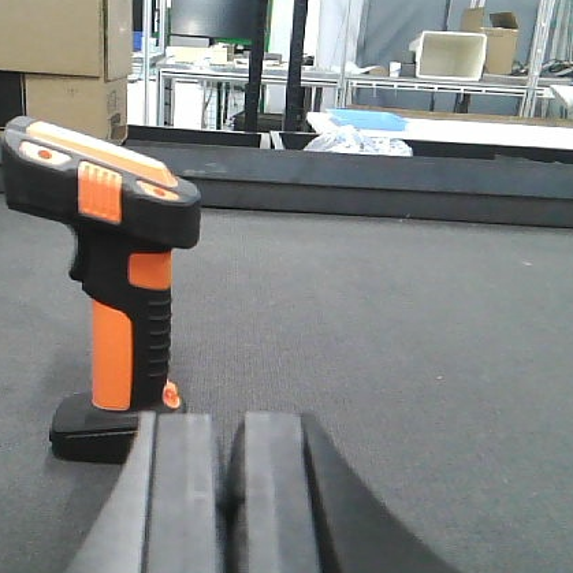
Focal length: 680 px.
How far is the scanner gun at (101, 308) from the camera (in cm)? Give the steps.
Real size: about 17.9 cm
Endpoints: (101, 140), (101, 461)
Size in the image = 461 - 140 = 321 px
Depth = focal length * real size / size in the image = 680 * 17.9 / 321 = 37.9 cm
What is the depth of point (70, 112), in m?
0.95
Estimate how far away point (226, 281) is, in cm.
67.9
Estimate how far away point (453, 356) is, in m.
0.54
